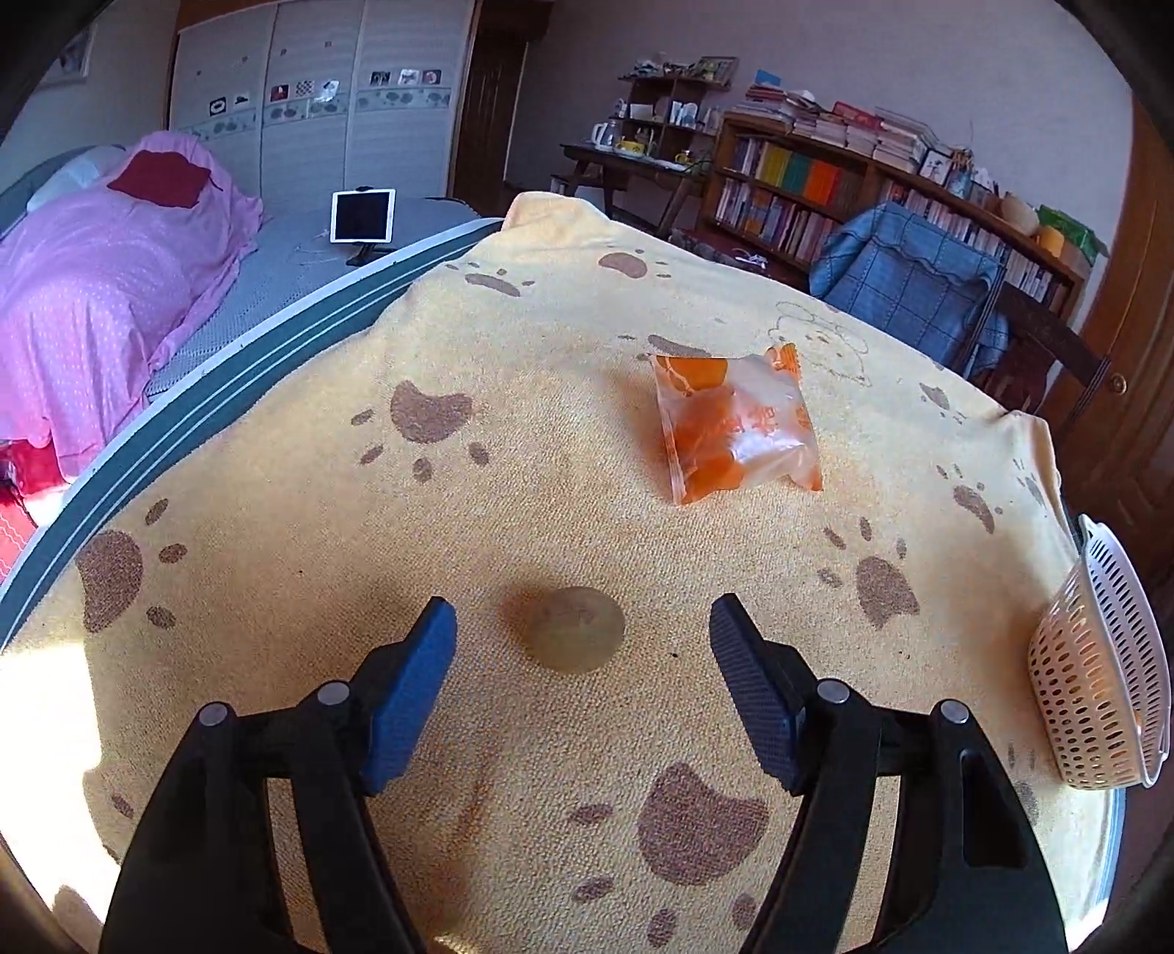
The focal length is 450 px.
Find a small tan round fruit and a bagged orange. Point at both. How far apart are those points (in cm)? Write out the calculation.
Small tan round fruit: at (577, 627), depth ≈ 12.3 cm
Bagged orange: at (735, 422), depth ≈ 17.9 cm
Difference in the image plane ≈ 9.3 cm
Depth difference = 17.9 - 12.3 = 5.6 cm
Distance = sqrt(difference in the image plane^2 + depth difference^2) = sqrt(9.3^2 + 5.6^2) = 10.9 cm
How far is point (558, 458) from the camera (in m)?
0.198
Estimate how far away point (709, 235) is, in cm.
168.3
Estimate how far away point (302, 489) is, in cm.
16.1
